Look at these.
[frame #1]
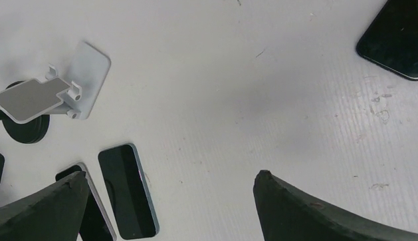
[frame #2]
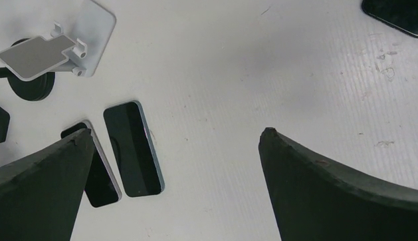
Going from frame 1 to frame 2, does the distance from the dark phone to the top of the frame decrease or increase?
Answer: decrease
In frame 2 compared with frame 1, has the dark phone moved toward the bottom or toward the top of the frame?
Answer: toward the top
